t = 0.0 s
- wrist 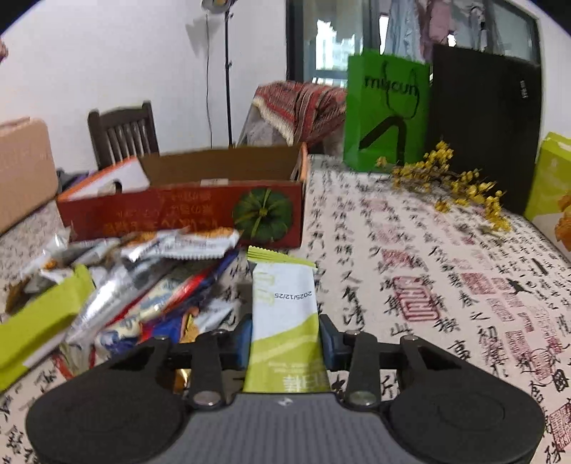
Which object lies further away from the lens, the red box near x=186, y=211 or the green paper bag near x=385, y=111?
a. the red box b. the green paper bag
b
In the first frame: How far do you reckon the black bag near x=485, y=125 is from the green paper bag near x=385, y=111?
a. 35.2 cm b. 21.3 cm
b
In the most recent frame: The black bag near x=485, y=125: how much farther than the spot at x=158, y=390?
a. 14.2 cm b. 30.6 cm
b
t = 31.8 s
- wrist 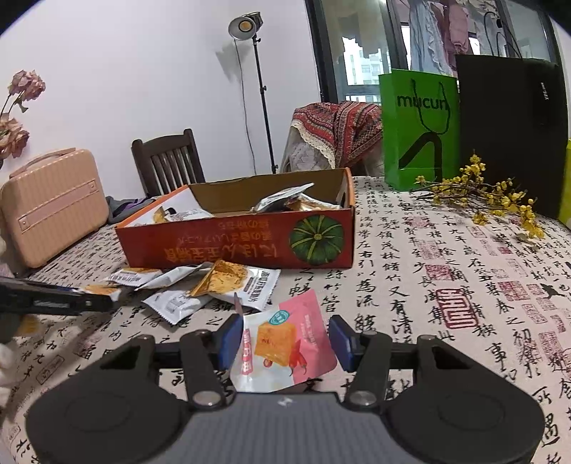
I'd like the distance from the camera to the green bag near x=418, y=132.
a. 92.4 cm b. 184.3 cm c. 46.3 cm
c
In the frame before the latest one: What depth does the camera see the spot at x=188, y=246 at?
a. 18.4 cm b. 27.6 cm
a
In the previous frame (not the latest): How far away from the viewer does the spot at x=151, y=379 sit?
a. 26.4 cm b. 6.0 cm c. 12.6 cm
b
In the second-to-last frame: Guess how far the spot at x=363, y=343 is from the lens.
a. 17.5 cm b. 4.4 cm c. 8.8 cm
c
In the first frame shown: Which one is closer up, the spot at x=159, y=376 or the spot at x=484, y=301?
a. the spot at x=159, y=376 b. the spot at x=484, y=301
a
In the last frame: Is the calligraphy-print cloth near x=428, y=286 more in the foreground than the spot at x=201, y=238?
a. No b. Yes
b
